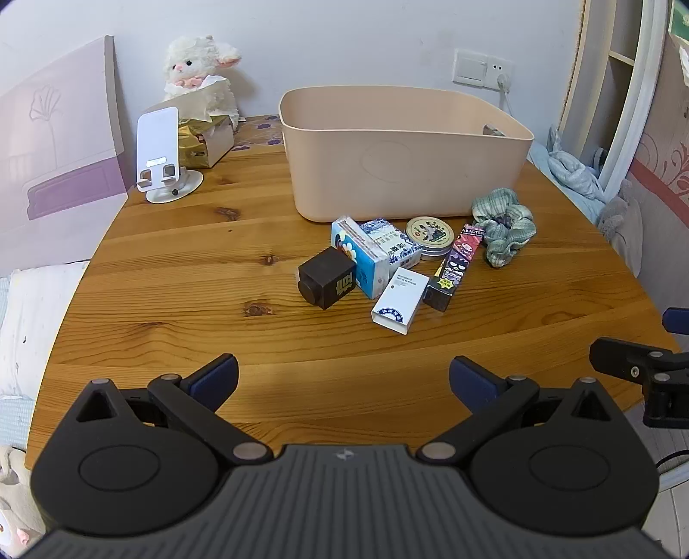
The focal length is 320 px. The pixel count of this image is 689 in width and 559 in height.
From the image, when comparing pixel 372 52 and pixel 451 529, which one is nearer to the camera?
pixel 451 529

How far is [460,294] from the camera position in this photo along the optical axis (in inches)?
11.71

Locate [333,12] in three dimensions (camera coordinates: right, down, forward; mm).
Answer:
(-27, -566, 501)

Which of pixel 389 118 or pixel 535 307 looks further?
pixel 389 118

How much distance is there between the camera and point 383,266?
0.876 feet

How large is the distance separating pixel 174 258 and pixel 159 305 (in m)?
0.067

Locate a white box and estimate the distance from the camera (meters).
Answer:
(401, 301), 0.270 meters

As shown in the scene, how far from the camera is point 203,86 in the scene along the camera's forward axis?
1.556ft

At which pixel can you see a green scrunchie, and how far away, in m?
(504,226), 0.322 m

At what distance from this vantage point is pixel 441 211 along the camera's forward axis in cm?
36.0

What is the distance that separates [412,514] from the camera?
42 millimetres

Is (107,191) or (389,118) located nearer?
(389,118)

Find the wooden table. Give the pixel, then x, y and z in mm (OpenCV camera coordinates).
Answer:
(194, 267), at (-161, -15, 317)

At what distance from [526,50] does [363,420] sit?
909 mm

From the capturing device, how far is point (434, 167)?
30.7cm

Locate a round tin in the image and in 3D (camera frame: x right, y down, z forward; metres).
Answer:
(429, 232), at (0.087, -0.051, 0.326)

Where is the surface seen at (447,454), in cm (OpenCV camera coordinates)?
(2.1, 3.7, 5.9)

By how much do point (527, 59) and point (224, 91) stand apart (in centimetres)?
74.9

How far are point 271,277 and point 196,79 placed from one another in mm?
460

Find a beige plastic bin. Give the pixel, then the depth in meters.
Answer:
(401,172), 0.309 meters

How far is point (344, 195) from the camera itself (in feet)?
1.073

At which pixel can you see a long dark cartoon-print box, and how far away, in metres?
(457, 267), 0.287 metres

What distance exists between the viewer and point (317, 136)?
270 mm
